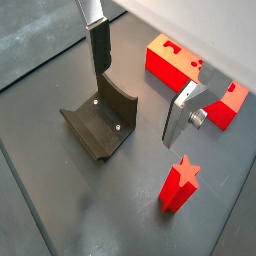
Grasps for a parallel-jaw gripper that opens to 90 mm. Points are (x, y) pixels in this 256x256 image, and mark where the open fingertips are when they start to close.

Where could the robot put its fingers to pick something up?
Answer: [[164, 165], [197, 203]]

